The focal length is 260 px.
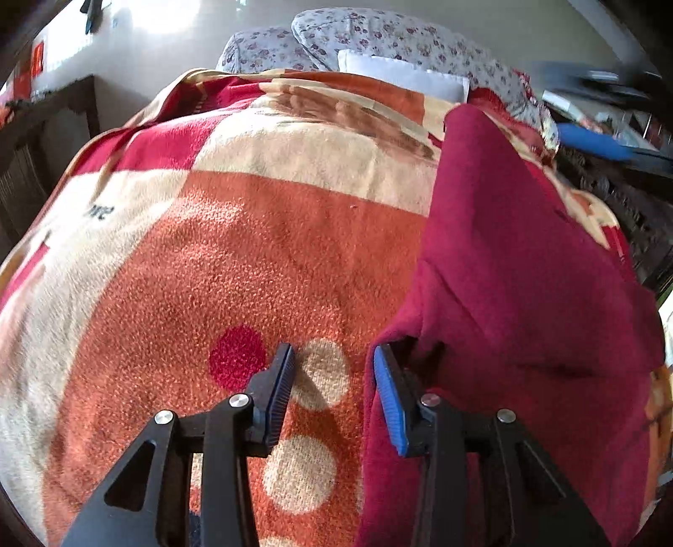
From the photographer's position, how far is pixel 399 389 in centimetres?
8.4

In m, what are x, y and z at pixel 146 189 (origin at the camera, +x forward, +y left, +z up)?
(0.158, 0.152, 0.076)

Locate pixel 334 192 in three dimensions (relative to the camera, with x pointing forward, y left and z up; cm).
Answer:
(16.9, 0.0, 6.2)

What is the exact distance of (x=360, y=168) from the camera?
175 mm

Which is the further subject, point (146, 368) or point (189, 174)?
point (189, 174)

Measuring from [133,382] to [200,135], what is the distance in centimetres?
20.0

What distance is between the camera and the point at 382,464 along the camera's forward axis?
0.090m

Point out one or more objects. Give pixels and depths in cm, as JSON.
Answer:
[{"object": "maroon garment", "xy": [526, 274], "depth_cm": 11.3}, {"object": "patterned blanket", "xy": [236, 236], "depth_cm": 14.8}]

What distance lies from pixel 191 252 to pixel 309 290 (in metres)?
0.075

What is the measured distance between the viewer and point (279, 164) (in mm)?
171

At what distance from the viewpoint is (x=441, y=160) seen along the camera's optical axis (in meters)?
0.141

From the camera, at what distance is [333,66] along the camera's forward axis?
0.583 metres

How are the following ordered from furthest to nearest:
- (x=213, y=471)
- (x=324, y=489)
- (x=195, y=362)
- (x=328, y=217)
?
(x=328, y=217)
(x=195, y=362)
(x=324, y=489)
(x=213, y=471)

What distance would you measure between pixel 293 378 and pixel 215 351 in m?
0.040

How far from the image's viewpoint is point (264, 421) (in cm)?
7.0

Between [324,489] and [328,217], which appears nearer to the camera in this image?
[324,489]

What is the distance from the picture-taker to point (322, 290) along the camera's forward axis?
0.475 feet

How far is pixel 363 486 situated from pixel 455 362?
7.6 cm
